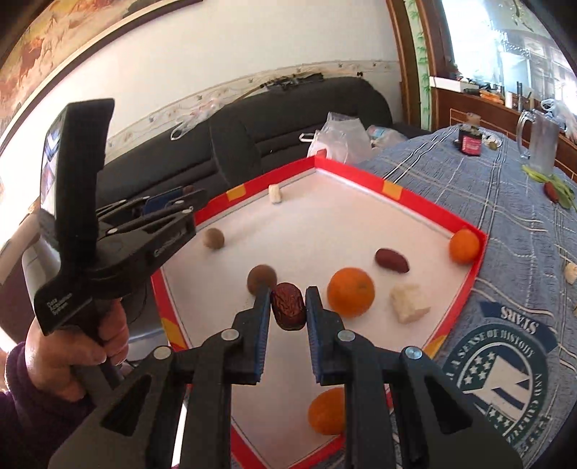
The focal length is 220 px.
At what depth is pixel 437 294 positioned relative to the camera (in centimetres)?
14.7

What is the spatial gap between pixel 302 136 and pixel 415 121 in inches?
36.00

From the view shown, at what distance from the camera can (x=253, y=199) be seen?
28.4 centimetres

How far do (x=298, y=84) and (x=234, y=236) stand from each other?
1.120 m

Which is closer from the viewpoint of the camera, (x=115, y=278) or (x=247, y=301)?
(x=115, y=278)

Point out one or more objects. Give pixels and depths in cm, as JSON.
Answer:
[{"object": "red-rimmed white tray", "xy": [361, 173], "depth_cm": 26.0}, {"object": "loose date", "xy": [391, 261], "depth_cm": 16.9}]

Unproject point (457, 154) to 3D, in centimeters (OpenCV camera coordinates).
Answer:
(33.8, -16.5, 31.9)

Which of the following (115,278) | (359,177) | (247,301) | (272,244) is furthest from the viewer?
(359,177)

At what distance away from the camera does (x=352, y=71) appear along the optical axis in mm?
1096

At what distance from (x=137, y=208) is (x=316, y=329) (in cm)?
18.0

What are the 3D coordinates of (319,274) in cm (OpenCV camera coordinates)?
(2.8, 3.0, 18.4)

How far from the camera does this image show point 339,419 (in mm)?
80

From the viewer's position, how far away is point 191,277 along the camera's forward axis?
20.3cm

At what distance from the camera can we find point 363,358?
0.213 feet

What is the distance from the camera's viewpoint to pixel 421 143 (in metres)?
0.362

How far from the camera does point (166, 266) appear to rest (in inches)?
8.65

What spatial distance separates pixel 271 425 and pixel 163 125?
51.36 inches
